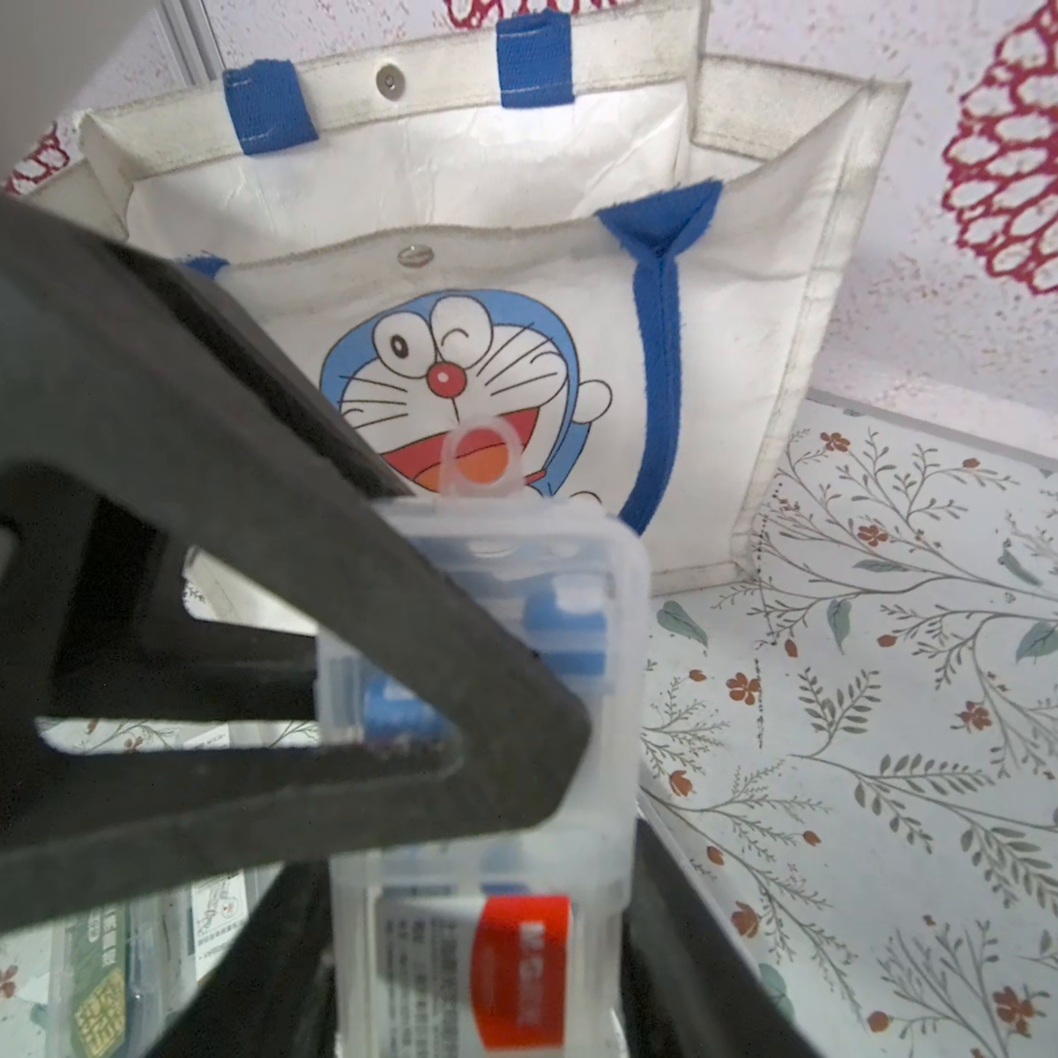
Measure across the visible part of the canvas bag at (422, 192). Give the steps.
Real size ≈ 31.9 cm
Endpoints: (178, 94), (816, 352)
Apparent size = sqrt((816 - 178)^2 + (352 - 94)^2) = 688 px
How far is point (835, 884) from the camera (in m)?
0.260
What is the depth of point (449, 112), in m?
0.328
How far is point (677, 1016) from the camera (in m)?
0.066
